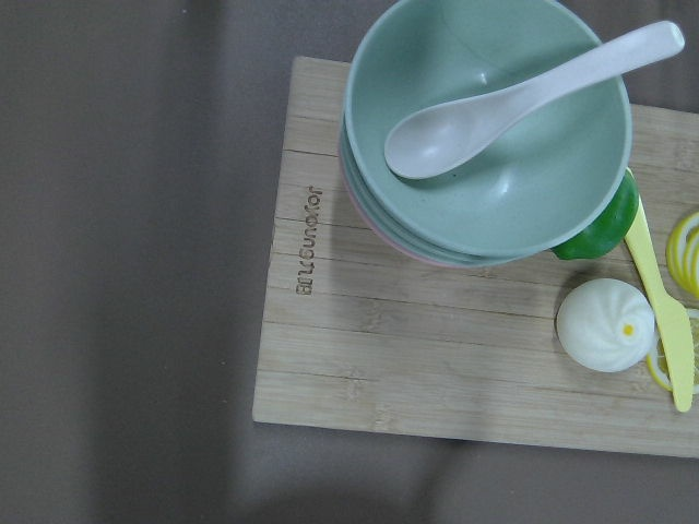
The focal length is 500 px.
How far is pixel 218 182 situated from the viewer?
33.3cm

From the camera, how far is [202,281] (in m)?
0.330

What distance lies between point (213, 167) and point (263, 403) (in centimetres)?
15.7

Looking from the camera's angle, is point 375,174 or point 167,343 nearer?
point 375,174

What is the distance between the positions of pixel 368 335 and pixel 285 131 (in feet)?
0.472

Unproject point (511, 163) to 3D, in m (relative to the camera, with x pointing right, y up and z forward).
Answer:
(0.091, 0.055, 0.285)

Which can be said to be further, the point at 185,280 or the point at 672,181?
the point at 672,181

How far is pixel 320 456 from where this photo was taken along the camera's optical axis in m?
0.333

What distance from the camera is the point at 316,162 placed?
0.329 meters

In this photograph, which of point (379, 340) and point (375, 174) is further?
point (379, 340)

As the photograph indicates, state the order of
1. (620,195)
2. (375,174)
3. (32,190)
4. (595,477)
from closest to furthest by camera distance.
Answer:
(375,174) < (620,195) < (32,190) < (595,477)

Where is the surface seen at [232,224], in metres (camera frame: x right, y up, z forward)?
(-0.078, 0.024, 0.333)

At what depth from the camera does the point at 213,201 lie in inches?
13.08

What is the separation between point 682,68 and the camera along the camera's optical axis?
0.365 m

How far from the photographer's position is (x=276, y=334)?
1.069 feet

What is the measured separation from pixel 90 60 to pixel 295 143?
0.476ft

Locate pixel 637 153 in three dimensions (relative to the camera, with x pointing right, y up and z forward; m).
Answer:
(0.199, 0.075, 0.351)

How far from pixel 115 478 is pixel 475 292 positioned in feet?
0.863

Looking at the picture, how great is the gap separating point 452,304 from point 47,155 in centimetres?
28.1

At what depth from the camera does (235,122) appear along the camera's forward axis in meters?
0.335

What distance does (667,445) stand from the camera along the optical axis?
0.347 m

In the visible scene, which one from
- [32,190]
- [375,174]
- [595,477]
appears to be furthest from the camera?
[595,477]

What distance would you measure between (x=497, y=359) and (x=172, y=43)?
0.990 feet
